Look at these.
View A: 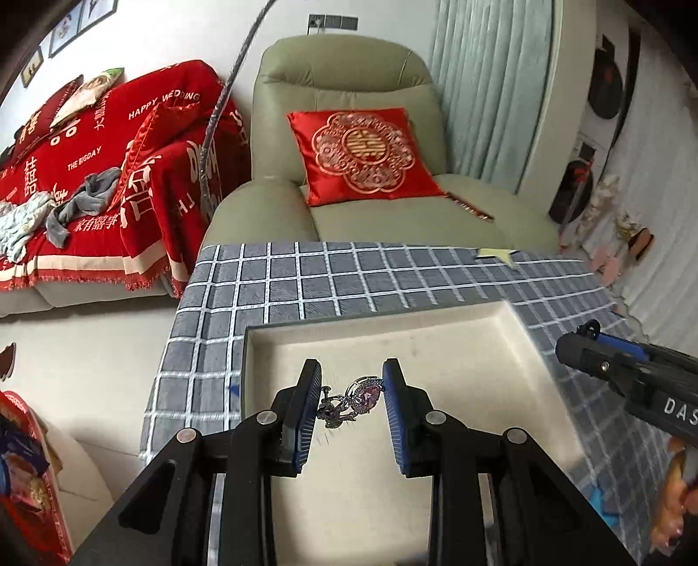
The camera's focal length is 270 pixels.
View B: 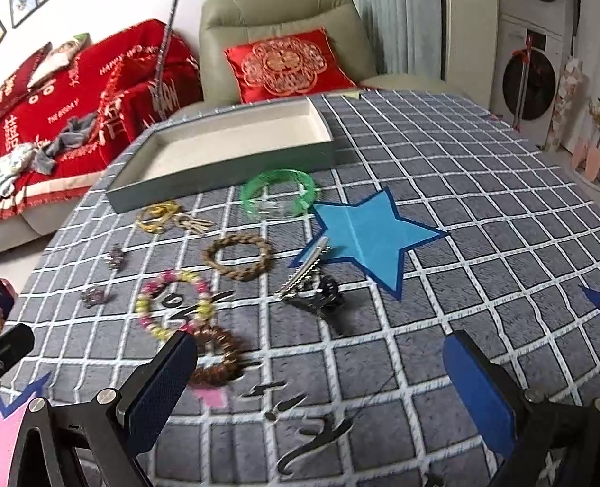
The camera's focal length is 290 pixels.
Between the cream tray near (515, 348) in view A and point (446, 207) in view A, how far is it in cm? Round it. ~53 cm
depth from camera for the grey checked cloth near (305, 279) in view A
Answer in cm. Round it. ~33 cm
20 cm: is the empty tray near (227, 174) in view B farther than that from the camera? yes
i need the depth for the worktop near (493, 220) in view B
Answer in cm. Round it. ~24 cm
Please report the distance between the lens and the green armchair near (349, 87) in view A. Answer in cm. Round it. ~78 cm
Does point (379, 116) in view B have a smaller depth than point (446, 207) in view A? yes
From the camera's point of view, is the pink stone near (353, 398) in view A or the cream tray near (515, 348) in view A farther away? the cream tray
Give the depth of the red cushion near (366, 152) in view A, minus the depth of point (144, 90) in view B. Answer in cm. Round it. -19 cm
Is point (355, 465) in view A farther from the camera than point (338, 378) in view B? yes
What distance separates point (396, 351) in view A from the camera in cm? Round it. ~26 cm
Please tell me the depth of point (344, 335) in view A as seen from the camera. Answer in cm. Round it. ~26 cm
